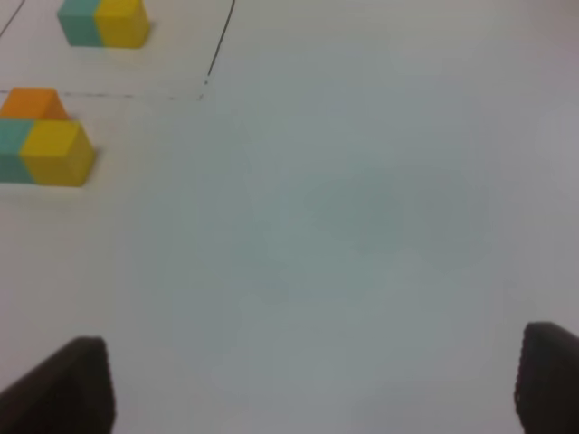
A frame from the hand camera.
What is the depth value of the spot at pixel (x=450, y=409), in inches?
Answer:
12.3 in
what depth is the spot at pixel (x=304, y=110) at
Answer in inches.
Answer:
18.7 in
Estimate depth: the spot at pixel (x=452, y=412). Answer in inches.
Answer:
12.2 in
Between the spot at pixel (x=147, y=54) and the spot at pixel (x=412, y=208), which is nearer the lens?
Answer:
The spot at pixel (x=412, y=208)
Pick the farther one: the spot at pixel (x=307, y=102) or the spot at pixel (x=33, y=155).
Answer:
The spot at pixel (x=307, y=102)
